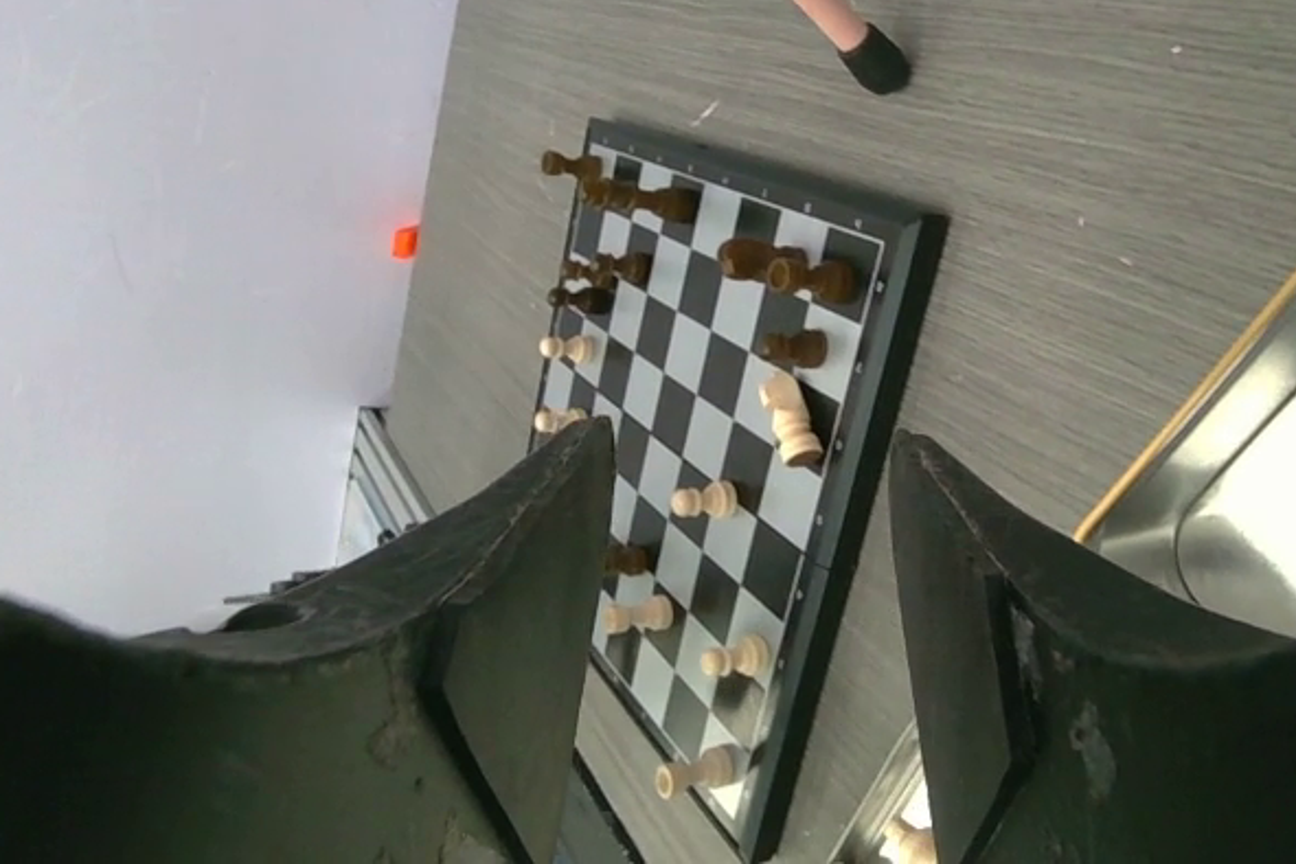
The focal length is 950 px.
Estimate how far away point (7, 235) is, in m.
0.745
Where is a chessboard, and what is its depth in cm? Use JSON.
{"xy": [748, 573], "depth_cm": 40.8}
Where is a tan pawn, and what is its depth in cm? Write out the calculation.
Pixel: (715, 766)
Endpoints: (656, 782), (737, 762)
Size in pixels = √((737 − 656)² + (782 − 762)²) = 83 px
True size ≈ 3.7 cm
Depth = focal length × true size ÷ size in pixels = 950 × 3.7 ÷ 83 = 42.3 cm
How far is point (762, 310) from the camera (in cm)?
41.0
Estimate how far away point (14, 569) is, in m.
0.836
